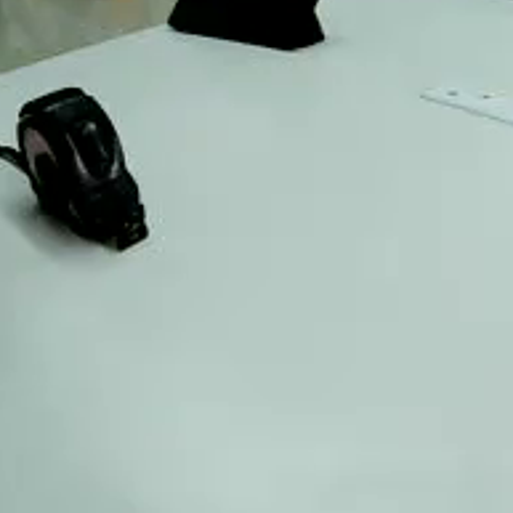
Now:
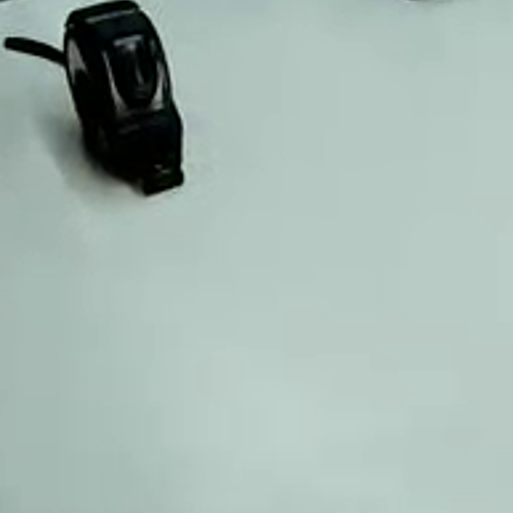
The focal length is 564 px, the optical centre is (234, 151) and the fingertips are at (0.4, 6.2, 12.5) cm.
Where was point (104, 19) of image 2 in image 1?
[61, 106]
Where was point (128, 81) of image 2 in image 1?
[93, 156]
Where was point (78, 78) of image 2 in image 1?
[39, 161]
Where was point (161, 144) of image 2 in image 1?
[122, 206]
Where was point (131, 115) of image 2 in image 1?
[97, 185]
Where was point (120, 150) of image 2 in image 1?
[90, 215]
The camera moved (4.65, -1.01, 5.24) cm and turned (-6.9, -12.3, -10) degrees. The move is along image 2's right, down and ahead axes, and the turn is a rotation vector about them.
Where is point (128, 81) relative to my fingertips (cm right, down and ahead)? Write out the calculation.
In image 1: (93, 156)
Lens distortion: small
Corrected for the turn = (93, 156) rotated by (6.9, 12.3, 10) degrees = (223, 75)
Disparity in x = 223 − 128 = 95 px
Pixels from centre = 223 − 234 = -11 px
Depth = (focal length × move right − pixels from centre × move ahead) ÷ disparity = (564 × 4.65 − (-11) × 5.24) ÷ 95 = (2622.6 − (-57.64)) ÷ 95 = 2680.24 ÷ 95 = 28.2 cm
Right of the camera = (x − centre x) × depth ÷ focal length = (128 − 234) × 28.2 ÷ 564 = -5.3 cm
Down from the camera = (y − centre y) × depth ÷ focal length = (81 − 151) × 28.2 ÷ 564 = -3.5 cm
From the fingertips = (right, down, depth) − fingertips = (-5.3, -3.5, 28.2) − (0.4, 6.2, 12.5) = (-5.7, -9.7, 15.7) cm
Is that point where the fingertips would close? no
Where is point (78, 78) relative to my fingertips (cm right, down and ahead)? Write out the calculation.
In image 1: (39, 161)
Lens distortion: small
Corrected for the turn = (39, 161) rotated by (6.9, 12.3, 10) degrees = (173, 72)
Disparity in x = 173 − 78 = 95 px
Pixels from centre = 173 − 234 = -61 px
Depth = (focal length × move right − pixels from centre × move ahead) ÷ disparity = (564 × 4.65 − (-61) × 5.24) ÷ 95 = (2622.6 − (-319.64)) ÷ 95 = 2942.24 ÷ 95 = 31.0 cm
Right of the camera ≈ -8.8 cm
Down from the camera ≈ -4.2 cm
From the fingertips = (right, down, depth) − fingertips = (-8.8, -4.2, 31.0) − (0.4, 6.2, 12.5) = (-9.2, -10.4, 18.5) cm
Is that point where the fingertips would close? no
